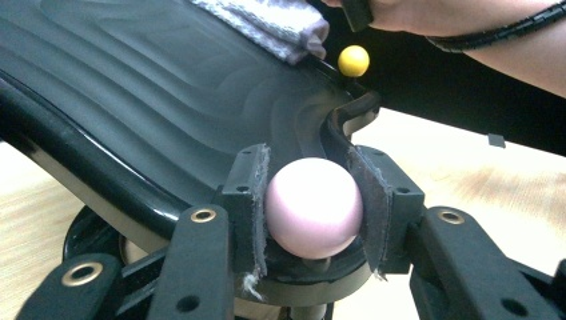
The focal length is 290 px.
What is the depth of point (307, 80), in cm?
29.4
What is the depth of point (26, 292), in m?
0.204
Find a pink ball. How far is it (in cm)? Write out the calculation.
Position in the image: (313, 198)
Edges: (314, 159), (314, 258)
Size in pixels = 258 − 159 = 99 px
True size ≈ 3.2 cm
Depth = focal length × true size ÷ size in pixels = 290 × 3.2 ÷ 99 = 9.4 cm
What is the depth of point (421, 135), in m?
0.449
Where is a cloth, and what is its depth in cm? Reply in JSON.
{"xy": [283, 24], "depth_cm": 28.5}
